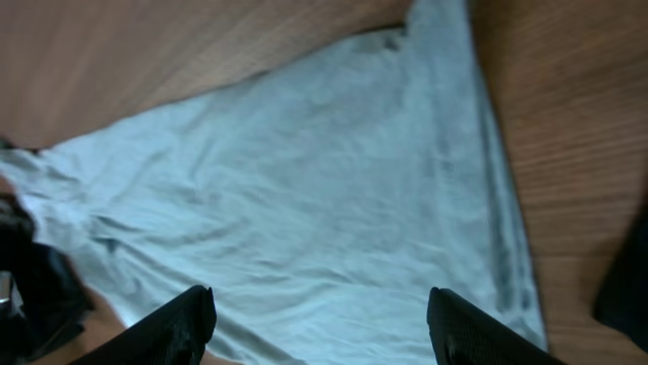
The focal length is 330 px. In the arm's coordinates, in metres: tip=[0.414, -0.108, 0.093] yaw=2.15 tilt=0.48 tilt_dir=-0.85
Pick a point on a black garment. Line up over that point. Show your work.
Black garment: at (622, 300)
Going straight down, the gripper lands at: (411, 166)
Offset right in the picture ≈ 0.100 m
Offset up in the picture ≈ -0.037 m
Picture right, in the arm's axes = (cos(yaw), sin(yaw)) = (cos(2.15), sin(2.15)) = (-0.547, 0.837)
Picture up, in the arm's axes = (-sin(yaw), cos(yaw)) = (-0.837, -0.547)
Move = offset right * picture right + offset up * picture up = 0.100 * (-0.547, 0.837) + (-0.037) * (-0.837, -0.547) = (-0.024, 0.104) m
New position = tip + move = (0.414, -0.108) + (-0.024, 0.104) = (0.390, -0.004) m
Distance to move = sqrt((-0.024)^2 + 0.104^2) = 0.107 m
Lined up before the move (within 0.02 m)? 0.107 >= 0.02, so no
